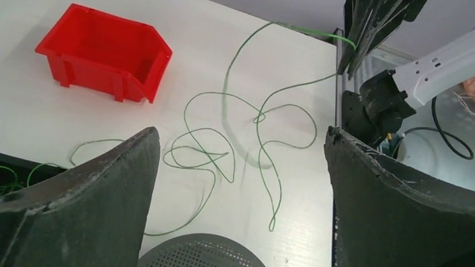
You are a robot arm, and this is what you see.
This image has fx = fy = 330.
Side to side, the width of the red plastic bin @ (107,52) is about one hundred thirty millimetres.
